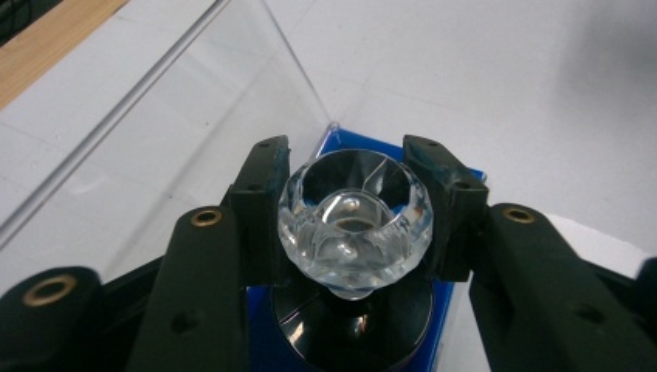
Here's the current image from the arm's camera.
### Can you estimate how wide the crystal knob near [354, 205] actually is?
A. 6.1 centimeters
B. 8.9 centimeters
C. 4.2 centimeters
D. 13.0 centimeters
C

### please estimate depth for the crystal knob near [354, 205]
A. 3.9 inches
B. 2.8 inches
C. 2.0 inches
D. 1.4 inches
A

